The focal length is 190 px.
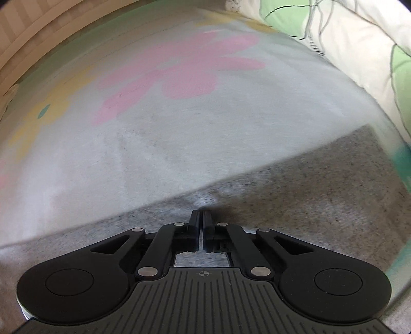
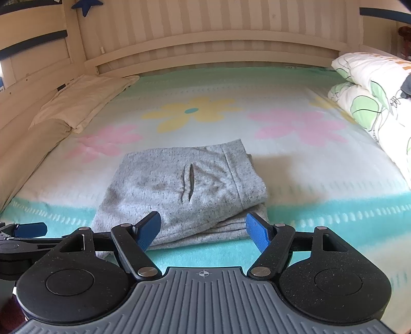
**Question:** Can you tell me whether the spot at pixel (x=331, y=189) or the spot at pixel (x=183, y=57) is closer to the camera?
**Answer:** The spot at pixel (x=331, y=189).

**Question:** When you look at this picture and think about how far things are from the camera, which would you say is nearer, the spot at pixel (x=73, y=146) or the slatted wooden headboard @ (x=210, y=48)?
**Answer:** The spot at pixel (x=73, y=146).

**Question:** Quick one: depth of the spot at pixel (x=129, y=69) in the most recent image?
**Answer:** 110.9 cm.

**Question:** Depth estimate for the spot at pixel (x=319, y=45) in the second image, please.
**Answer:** 88.6 cm.

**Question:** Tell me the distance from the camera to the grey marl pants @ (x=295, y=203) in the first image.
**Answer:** 13.6 cm.

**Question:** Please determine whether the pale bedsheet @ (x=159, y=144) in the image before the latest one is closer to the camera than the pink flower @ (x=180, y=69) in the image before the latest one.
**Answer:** Yes.

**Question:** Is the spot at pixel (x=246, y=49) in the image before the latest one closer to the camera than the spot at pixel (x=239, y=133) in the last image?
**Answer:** Yes.

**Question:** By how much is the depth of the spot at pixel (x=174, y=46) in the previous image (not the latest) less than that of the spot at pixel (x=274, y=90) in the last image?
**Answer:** 55.7 cm.

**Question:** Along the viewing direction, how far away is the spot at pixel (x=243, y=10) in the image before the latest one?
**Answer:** 29.5 cm.

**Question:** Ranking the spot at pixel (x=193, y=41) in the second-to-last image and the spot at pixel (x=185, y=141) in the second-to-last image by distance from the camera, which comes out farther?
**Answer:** The spot at pixel (x=193, y=41) in the second-to-last image.

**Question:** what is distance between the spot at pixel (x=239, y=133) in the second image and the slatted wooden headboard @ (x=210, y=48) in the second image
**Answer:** 78.3 cm.

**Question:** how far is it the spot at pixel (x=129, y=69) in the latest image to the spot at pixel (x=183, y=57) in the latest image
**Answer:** 38.7 cm.

